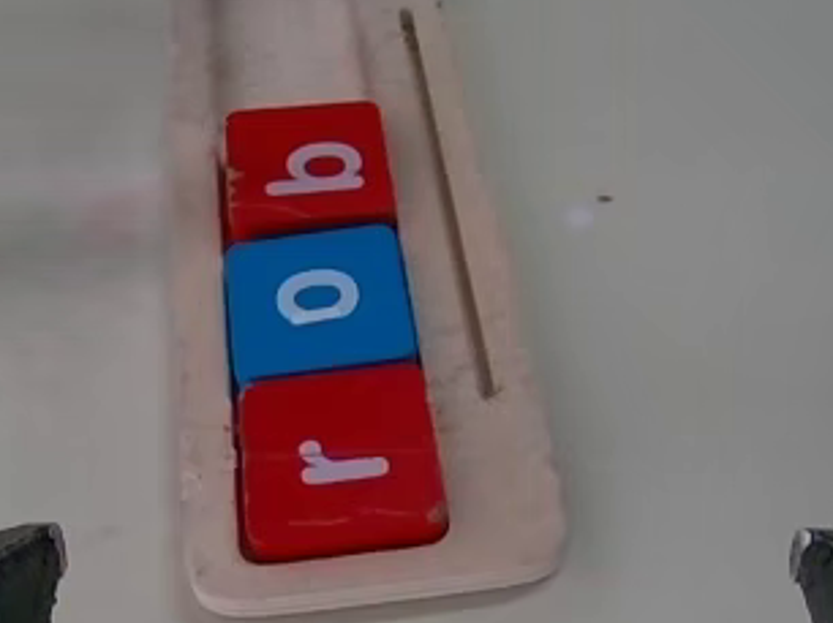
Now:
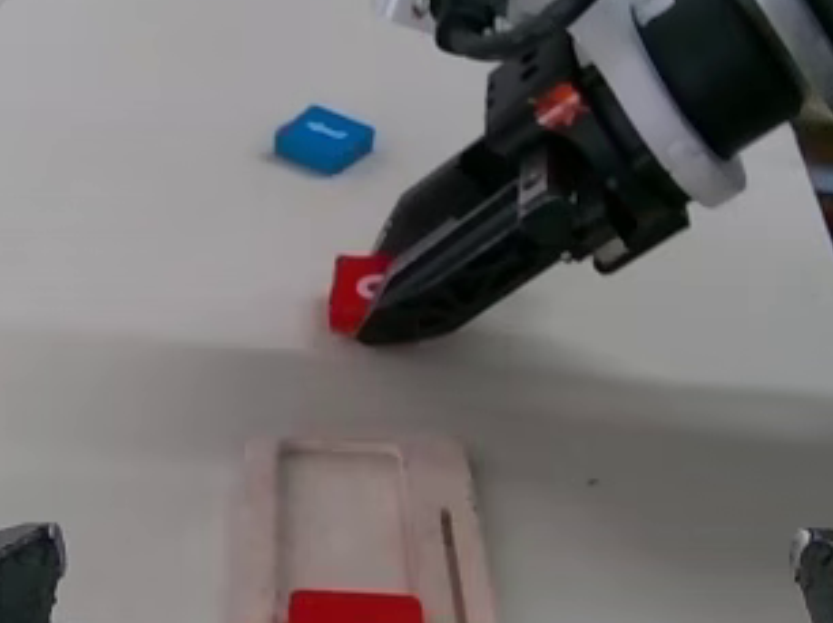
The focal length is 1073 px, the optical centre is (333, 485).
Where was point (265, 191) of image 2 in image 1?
out of view
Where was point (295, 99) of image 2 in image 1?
out of view
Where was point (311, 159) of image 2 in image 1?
out of view
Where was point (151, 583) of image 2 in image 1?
[77, 137]
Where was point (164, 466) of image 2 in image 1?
[82, 15]
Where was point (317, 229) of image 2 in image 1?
out of view
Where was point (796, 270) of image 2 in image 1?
out of view
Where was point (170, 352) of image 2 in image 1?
out of view
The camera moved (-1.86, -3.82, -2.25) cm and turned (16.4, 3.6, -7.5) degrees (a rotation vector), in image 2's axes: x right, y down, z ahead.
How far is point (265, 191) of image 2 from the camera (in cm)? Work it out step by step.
Match in image 1: out of view, so can't triangulate
Estimated depth: about 39.9 cm
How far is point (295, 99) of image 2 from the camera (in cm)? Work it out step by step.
Match in image 1: out of view, so can't triangulate
Estimated depth: about 45.9 cm
